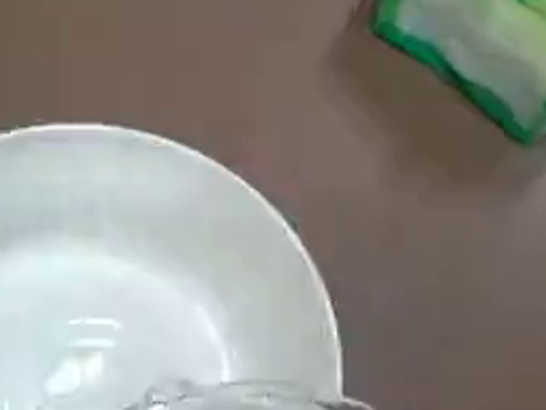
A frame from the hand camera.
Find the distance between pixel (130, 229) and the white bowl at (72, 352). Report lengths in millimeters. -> approximately 40 mm
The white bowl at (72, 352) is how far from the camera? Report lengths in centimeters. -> approximately 23.2 cm
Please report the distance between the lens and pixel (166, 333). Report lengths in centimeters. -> approximately 24.2 cm
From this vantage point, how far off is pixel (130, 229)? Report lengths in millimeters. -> approximately 242 mm
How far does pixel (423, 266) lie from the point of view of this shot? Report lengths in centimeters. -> approximately 31.6 cm
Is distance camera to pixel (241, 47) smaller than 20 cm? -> nope
